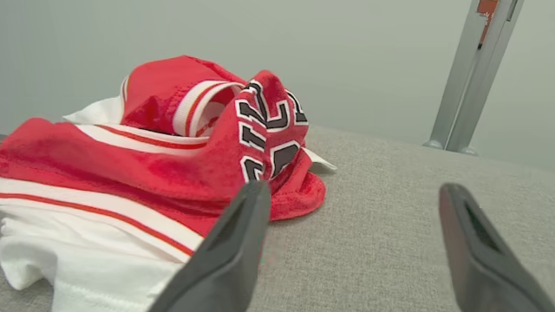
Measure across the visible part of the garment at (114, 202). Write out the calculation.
Physical size: about 18.9 cm
Endpoints: (6, 276), (285, 88)
Size in pixels = sqrt((285 - 6)^2 + (276 - 88)^2) = 336 px
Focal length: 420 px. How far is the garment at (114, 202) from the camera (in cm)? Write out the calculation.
Distance = focal length * physical size / size in pixels = 420 * 18.9 / 336 = 23.6 cm
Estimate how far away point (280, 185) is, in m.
0.305
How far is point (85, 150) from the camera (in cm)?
24.1
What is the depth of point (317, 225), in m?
0.299
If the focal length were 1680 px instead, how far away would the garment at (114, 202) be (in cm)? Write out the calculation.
Distance = focal length * physical size / size in pixels = 1680 * 18.9 / 336 = 94.5 cm
